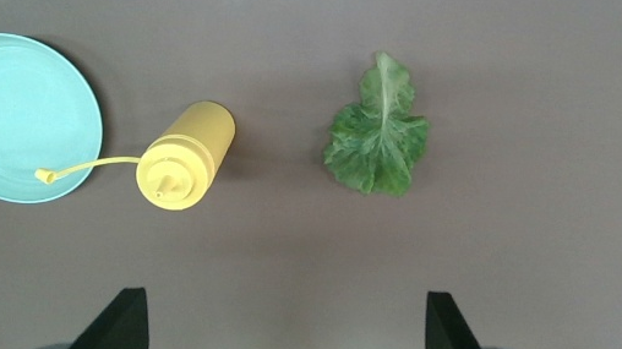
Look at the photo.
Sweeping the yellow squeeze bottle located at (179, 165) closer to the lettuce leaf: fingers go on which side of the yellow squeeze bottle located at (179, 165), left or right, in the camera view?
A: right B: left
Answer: B: left
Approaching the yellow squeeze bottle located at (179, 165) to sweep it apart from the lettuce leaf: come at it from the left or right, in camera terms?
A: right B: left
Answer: A: right
